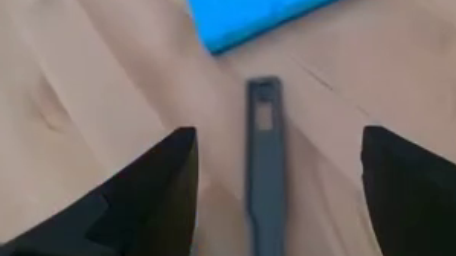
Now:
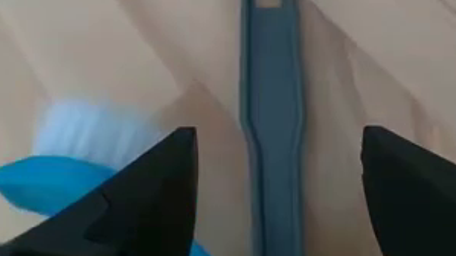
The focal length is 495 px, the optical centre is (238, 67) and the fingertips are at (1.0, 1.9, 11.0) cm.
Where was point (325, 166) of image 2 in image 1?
[303, 243]
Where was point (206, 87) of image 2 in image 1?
[221, 184]
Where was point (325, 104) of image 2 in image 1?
[303, 201]
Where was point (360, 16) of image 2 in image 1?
[327, 137]
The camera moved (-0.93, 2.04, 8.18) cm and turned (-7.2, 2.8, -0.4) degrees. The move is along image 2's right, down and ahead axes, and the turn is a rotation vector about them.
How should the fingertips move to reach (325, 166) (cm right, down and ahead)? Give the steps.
Same point in image 1: (303, 243)
Lens distortion: small
With the camera's turn undone = (303, 243) rotated by (7.2, -2.8, 0.4) degrees = (276, 175)
Parallax in x = 276 - 325 = -49 px
Pixels from centre = 276 - 238 = 38 px
Depth = (focal length · move right - pixels from centre · move ahead) / parallax = (495 · (-0.93) - 38 · 8.18) / (-49) = (-460.35 - 310.84) / (-49) = -771.19 / (-49) = 15.7 cm
Right of the camera = (x - centre x) · depth / focal length = (325 - 238) · 15.7 / 495 = 2.8 cm
Down from the camera = (y - centre y) · depth / focal length = (166 - 67) · 15.7 / 495 = 3.1 cm
From the fingertips = (right, down, depth) - fingertips = (2.8, 3.1, 15.7) - (1.0, 1.9, 11.0) = (1.8, 1.2, 4.7) cm
If I closed now, would that point be between the fingertips? no
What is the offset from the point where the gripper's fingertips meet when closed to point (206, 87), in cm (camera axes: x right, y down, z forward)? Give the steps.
Same point in image 1: (221, 184)
Lens distortion: small
With the camera's turn undone = (221, 184) rotated by (7.2, -2.8, 0.4) degrees = (197, 120)
Parallax in y = 120 - 87 = 33 px
Pixels from centre = 120 - 67 = 53 px
Depth = (focal length · move down - pixels from centre · move ahead) / parallax = (495 · 2.04 - 53 · 8.18) / 33 = (1009.8 - 433.54) / 33 = 576.26 / 33 = 17.5 cm
Right of the camera = (x - centre x) · depth / focal length = (206 - 238) · 17.5 / 495 = -1.1 cm
Down from the camera = (y - centre y) · depth / focal length = (87 - 67) · 17.5 / 495 = 0.7 cm
From the fingertips = (right, down, depth) - fingertips = (-1.1, 0.7, 17.5) - (1.0, 1.9, 11.0) = (-2.1, -1.2, 6.5) cm
If I closed now, would that point be between the fingertips? no
